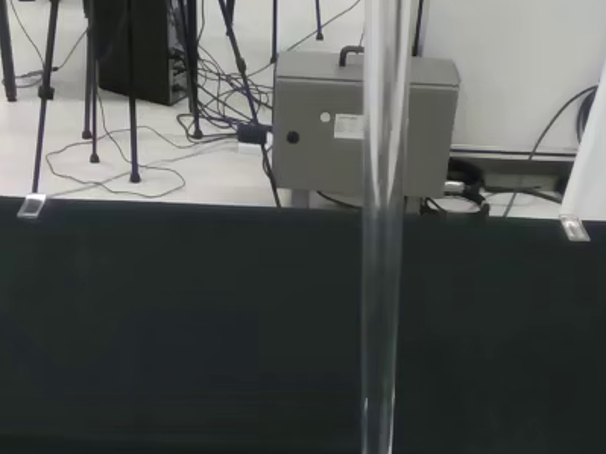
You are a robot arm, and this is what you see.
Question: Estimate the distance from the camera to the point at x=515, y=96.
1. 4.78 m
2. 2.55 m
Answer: 2

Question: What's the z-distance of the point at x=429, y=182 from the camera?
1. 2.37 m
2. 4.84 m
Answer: 1

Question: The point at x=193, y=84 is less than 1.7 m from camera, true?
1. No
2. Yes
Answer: 1

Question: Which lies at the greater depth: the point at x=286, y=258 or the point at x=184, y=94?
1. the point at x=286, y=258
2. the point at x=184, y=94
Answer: 2

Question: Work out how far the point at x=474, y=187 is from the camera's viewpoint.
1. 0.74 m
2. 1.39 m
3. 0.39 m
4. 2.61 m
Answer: 4

